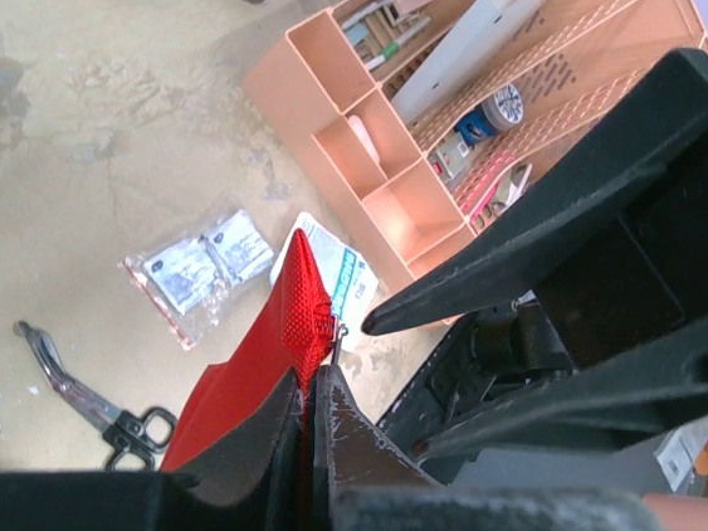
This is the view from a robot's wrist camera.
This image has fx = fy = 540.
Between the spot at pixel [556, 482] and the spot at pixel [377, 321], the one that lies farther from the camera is the spot at pixel [556, 482].
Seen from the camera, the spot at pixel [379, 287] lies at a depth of 22.9 in.
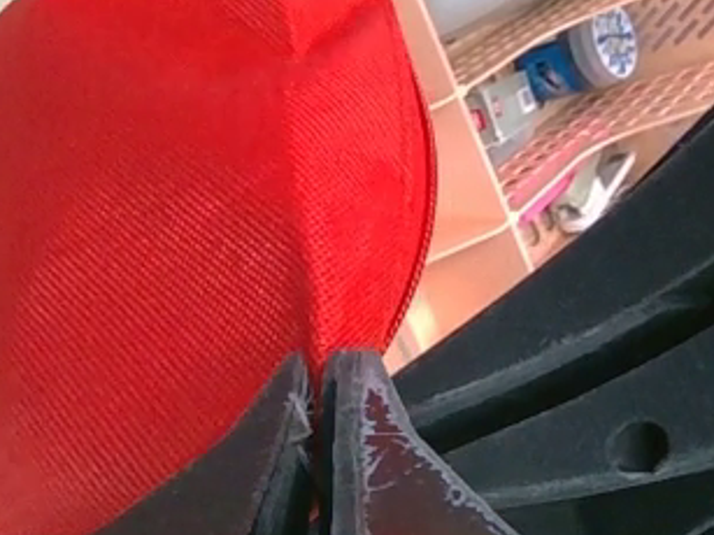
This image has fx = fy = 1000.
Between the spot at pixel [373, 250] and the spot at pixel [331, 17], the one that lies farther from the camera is the spot at pixel [331, 17].
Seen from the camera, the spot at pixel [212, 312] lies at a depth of 6.9 in.
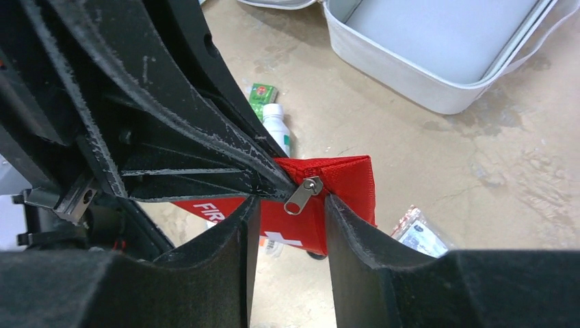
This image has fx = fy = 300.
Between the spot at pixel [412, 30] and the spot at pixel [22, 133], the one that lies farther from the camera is the spot at pixel [412, 30].
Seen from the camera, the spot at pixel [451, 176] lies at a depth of 14.8 in.
